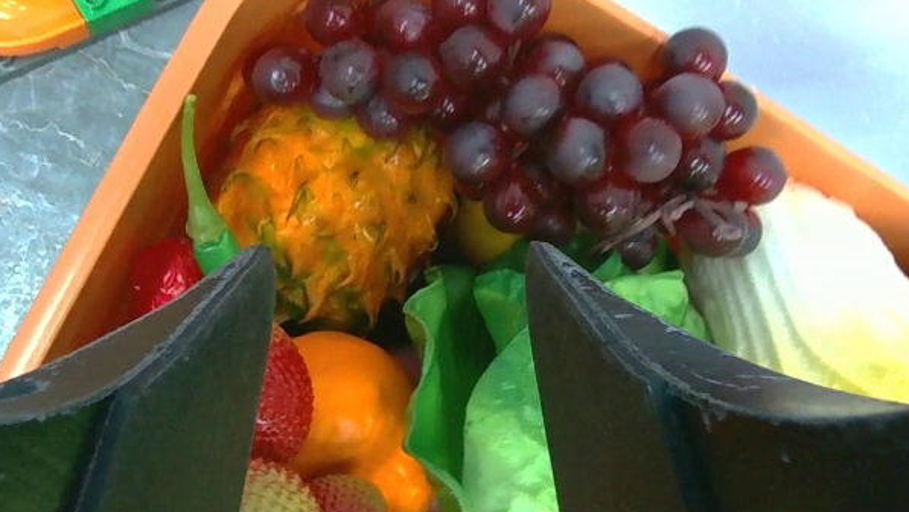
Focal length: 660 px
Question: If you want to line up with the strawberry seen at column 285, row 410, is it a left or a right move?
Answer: left

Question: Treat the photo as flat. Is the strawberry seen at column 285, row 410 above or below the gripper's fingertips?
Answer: below

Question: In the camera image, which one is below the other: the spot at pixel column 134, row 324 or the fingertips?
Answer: the spot at pixel column 134, row 324

